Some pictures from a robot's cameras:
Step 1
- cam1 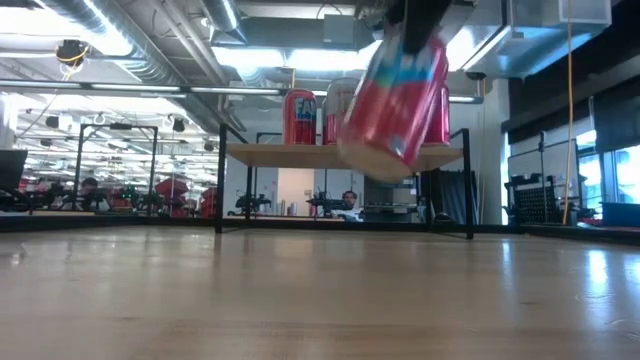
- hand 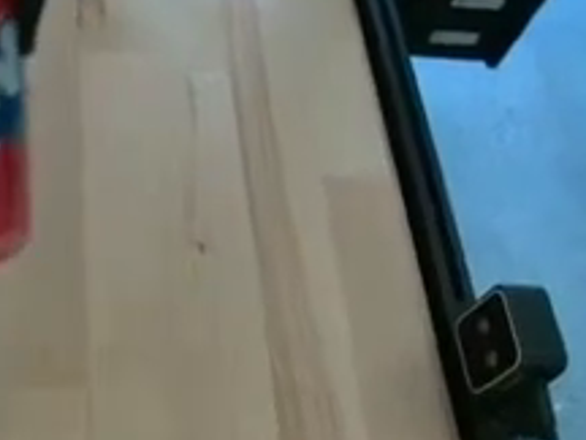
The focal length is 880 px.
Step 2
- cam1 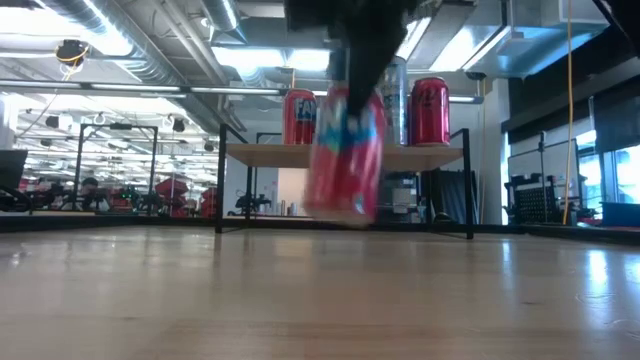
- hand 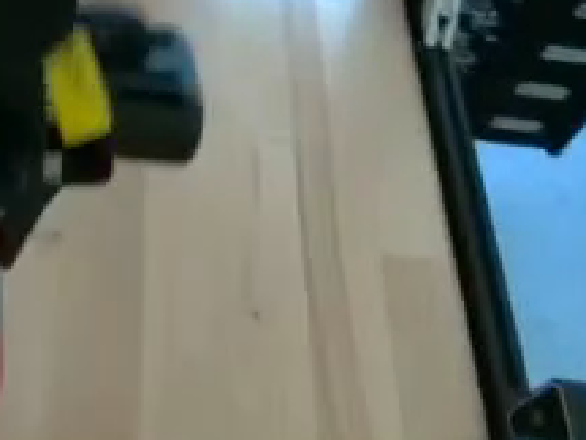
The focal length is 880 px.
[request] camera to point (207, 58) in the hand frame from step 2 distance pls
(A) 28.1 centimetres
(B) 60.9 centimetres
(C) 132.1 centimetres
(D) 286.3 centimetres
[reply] (B)
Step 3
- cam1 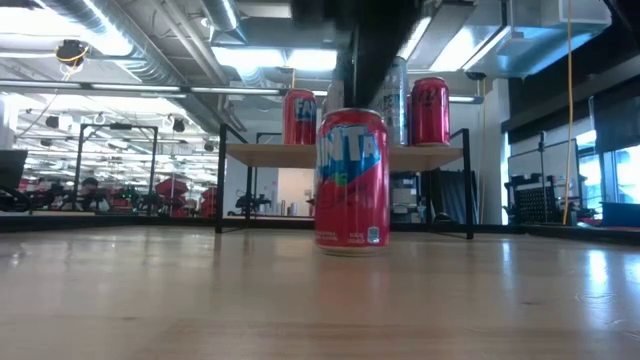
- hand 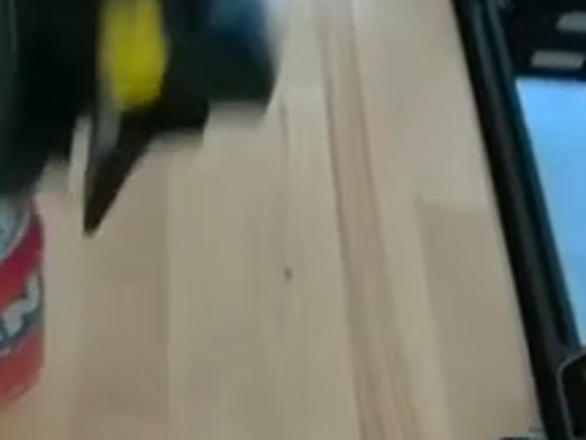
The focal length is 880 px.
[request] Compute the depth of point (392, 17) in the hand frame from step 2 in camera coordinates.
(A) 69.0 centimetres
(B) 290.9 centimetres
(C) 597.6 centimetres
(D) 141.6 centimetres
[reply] (A)
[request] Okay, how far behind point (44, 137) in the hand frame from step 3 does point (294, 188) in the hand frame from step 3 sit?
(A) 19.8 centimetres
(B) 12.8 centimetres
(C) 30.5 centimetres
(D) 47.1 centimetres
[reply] (C)
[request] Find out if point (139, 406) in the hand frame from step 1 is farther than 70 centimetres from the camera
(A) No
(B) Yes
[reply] (A)
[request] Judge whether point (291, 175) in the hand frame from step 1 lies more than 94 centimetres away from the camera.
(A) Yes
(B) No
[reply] (B)
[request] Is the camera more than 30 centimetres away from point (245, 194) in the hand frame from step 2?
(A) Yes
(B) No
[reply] (A)
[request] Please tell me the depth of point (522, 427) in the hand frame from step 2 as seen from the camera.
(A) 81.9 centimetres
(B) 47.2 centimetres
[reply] (B)
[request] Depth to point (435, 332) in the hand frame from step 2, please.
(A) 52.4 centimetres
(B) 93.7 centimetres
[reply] (A)
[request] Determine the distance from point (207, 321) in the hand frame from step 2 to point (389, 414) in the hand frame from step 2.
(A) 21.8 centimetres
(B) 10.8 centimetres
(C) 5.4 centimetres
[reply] (B)
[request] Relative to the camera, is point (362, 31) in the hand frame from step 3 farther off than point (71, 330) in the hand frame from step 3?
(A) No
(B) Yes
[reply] (B)
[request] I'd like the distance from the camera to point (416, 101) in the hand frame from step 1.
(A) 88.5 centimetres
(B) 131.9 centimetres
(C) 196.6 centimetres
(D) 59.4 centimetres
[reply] (D)
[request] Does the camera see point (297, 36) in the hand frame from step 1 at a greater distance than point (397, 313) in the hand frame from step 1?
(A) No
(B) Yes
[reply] (B)
